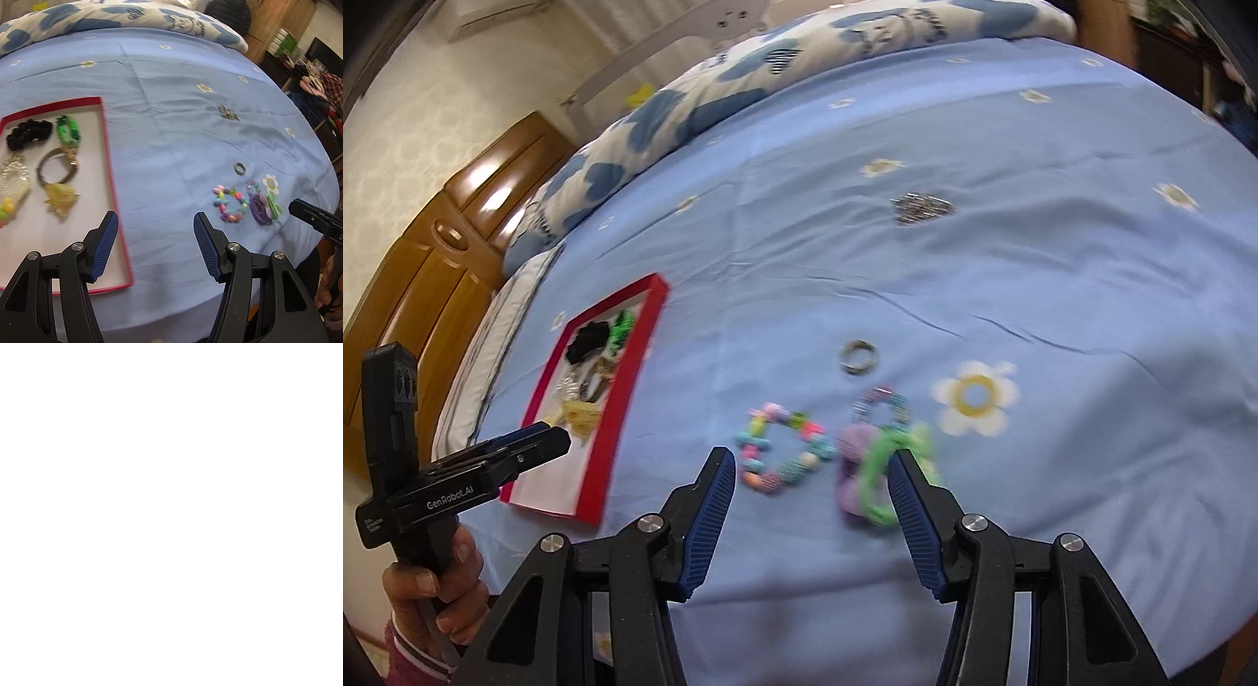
Estimate, in the real 3D scene, the distance from the spot at pixel <238, 88> to the black scrunchie at pixel <29, 133>. (in inches)
Answer:
about 23.5in
Is the yellow clip at pixel <61, 201> farther from the camera than the spot at pixel <268, 56>? Reply YES or NO.
Answer:
NO
Which is at less depth: the spot at pixel <289, 178> or the black scrunchie at pixel <29, 133>?
Answer:
the black scrunchie at pixel <29, 133>
